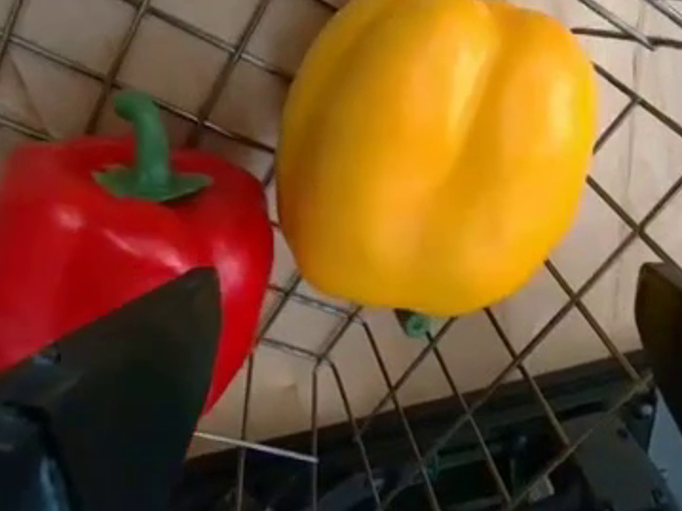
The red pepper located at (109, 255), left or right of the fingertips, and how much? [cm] Maybe 6.4 cm to the left.
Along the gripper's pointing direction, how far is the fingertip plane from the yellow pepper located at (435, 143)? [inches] Still 1.3 in.
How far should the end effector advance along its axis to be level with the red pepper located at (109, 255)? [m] The red pepper located at (109, 255): 0.020 m.
